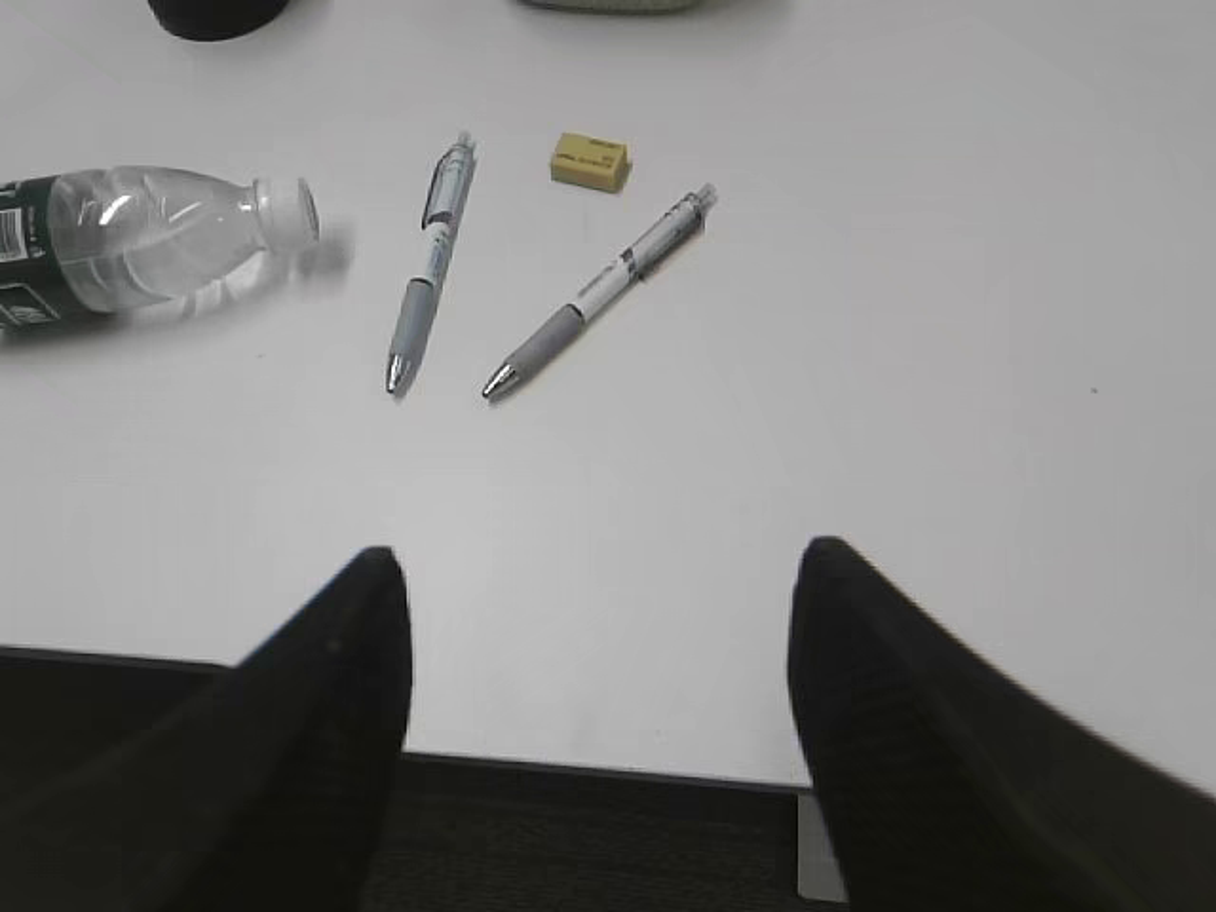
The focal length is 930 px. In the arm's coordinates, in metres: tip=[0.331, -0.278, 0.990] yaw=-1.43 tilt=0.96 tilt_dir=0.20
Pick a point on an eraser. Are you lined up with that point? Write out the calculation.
Eraser: pixel (589, 162)
Where the gripper would land if lowered vertically: (648, 824)
Offset right in the picture ≈ -0.017 m
Offset up in the picture ≈ 0.282 m
Picture right, in the arm's axes = (cos(yaw), sin(yaw)) = (cos(-1.43), sin(-1.43)) = (0.140, -0.990)
Picture up, in the arm's axes = (-sin(yaw), cos(yaw)) = (0.990, 0.140)
Move = offset right * picture right + offset up * picture up = -0.017 * (0.140, -0.990) + 0.282 * (0.990, 0.140) = (0.277, 0.056) m
Goal = tip + move = (0.331, -0.278) + (0.277, 0.056) = (0.608, -0.222) m
Length of the move = sqrt(0.277^2 + 0.056^2) = 0.283 m
Lined up (within 0.02 m)? 0.283 >= 0.02, so no
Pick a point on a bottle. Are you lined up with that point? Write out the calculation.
Bottle: pixel (120, 238)
Where the gripper would land if lowered vertically: (648, 824)
Offset right in the picture ≈ -0.202 m
Offset up in the picture ≈ 0.216 m
Picture right, in the arm's axes = (cos(yaw), sin(yaw)) = (cos(-1.43), sin(-1.43)) = (0.140, -0.990)
Picture up, in the arm's axes = (-sin(yaw), cos(yaw)) = (0.990, 0.140)
Move = offset right * picture right + offset up * picture up = -0.202 * (0.140, -0.990) + 0.216 * (0.990, 0.140) = (0.186, 0.230) m
Goal = tip + move = (0.331, -0.278) + (0.186, 0.230) = (0.517, -0.048) m
Length of the move = sqrt(0.186^2 + 0.230^2) = 0.296 m
Lined up (within 0.02 m)? 0.296 >= 0.02, so no
